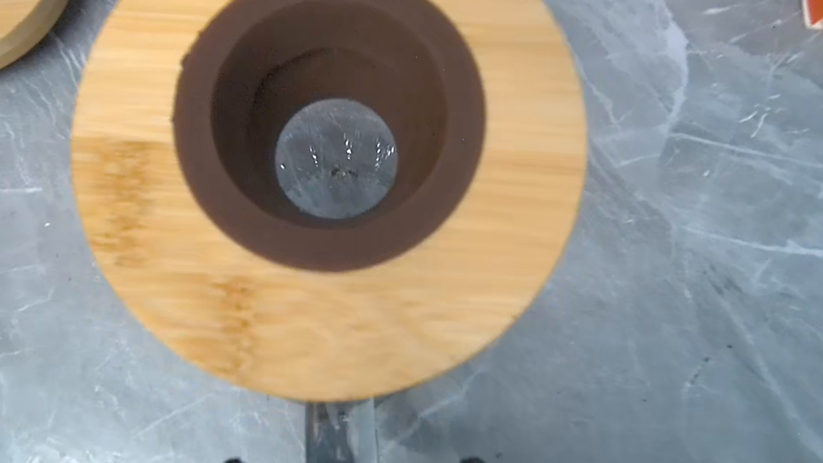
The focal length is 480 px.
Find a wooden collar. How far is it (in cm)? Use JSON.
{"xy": [329, 314], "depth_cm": 8.3}
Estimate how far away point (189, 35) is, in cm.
9.8
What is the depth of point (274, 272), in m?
0.09
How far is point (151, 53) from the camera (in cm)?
9.7
